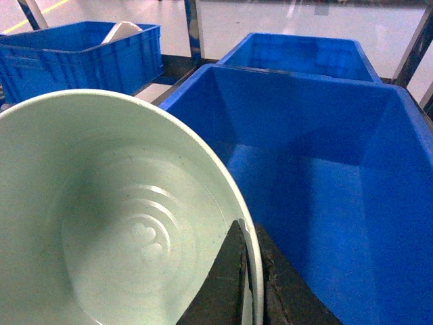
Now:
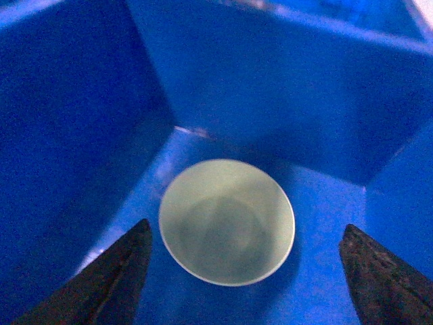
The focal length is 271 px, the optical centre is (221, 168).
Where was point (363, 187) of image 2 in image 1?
[357, 166]
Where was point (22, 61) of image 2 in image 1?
[188, 107]
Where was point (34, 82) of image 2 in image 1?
[190, 116]
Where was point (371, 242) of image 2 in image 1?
on the gripper
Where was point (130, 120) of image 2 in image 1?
[212, 141]
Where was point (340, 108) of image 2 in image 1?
[333, 119]
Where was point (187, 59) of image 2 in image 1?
[247, 103]
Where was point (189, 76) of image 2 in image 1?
[247, 112]
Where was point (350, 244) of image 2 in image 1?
on the gripper
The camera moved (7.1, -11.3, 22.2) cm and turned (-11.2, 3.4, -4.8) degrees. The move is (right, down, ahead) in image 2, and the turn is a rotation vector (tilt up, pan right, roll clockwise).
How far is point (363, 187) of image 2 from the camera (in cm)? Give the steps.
Same point in image 1: (357, 166)
Lens distortion: small
Corrected for the turn = (357, 166) rotated by (11.2, -3.4, 4.8) degrees = (341, 124)
Disparity in y = 124 - 187 = -63 px
Pixels from centre = 124 - 168 = -44 px
Depth = (focal length * move down - pixels from centre * move ahead) / disparity = (271 * (-11.3) - (-44) * 22.2) / (-63) = (-3062.3 - (-976.8)) / (-63) = -2085.5 / (-63) = 33.1 cm
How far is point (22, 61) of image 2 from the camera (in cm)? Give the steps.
Same point in image 1: (188, 107)
Lens distortion: small
Corrected for the turn = (188, 107) rotated by (11.2, -3.4, 4.8) degrees = (177, 44)
Disparity in x = 177 - 22 = 155 px
Pixels from centre = 177 - 221 = -44 px
Depth = (focal length * move right - pixels from centre * move ahead) / disparity = (271 * 7.1 - (-44) * 22.2) / 155 = (1924.1 - (-976.8)) / 155 = 2900.9 / 155 = 18.7 cm
